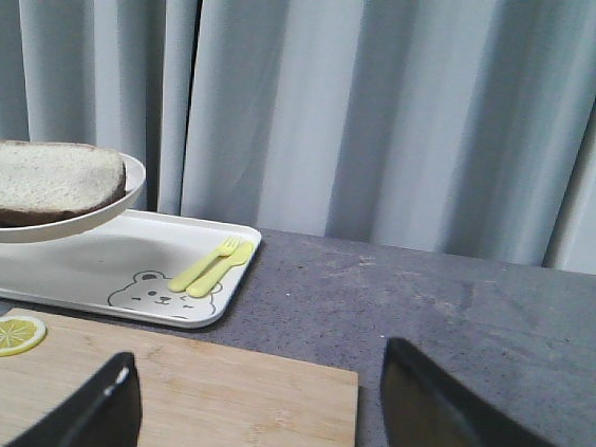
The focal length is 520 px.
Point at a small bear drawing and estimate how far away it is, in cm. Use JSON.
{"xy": [146, 295], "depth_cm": 56.1}
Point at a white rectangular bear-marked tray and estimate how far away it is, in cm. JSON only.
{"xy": [111, 269], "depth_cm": 61.0}
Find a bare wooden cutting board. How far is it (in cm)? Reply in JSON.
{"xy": [244, 428], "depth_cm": 37.0}
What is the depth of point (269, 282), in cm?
61.7
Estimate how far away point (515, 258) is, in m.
0.75
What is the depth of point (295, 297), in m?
0.59
